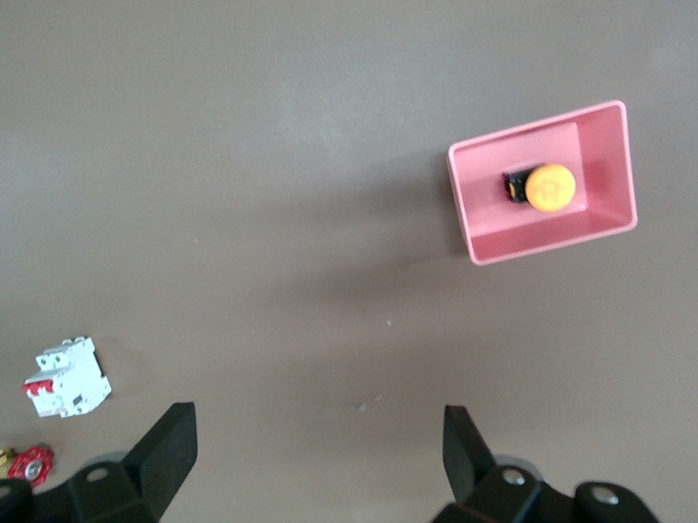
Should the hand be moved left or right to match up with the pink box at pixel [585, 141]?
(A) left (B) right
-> B
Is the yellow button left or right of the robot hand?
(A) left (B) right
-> B
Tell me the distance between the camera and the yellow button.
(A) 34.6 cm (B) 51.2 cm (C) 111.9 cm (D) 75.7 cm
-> A
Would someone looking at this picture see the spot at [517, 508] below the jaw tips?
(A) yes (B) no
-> A
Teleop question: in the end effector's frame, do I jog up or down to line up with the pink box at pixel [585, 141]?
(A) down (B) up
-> B
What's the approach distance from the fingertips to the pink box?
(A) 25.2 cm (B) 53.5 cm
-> A
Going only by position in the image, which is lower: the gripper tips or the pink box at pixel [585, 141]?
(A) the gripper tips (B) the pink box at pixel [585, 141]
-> A
